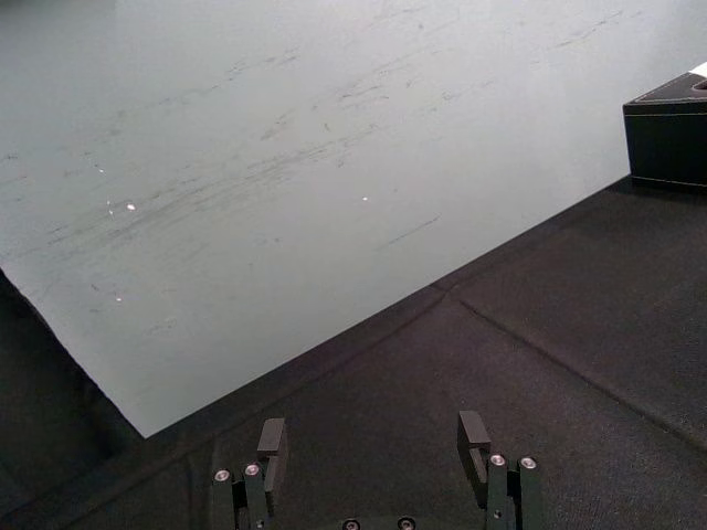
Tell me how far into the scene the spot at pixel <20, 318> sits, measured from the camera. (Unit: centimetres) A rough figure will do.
59 cm
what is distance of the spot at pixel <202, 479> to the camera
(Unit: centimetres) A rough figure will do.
45 cm
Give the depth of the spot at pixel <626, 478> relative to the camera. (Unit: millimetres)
255 mm
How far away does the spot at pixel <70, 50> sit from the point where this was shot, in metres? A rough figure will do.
0.56 m
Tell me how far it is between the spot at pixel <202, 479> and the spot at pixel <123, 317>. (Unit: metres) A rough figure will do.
0.32 m
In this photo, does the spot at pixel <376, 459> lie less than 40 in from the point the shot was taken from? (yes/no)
yes
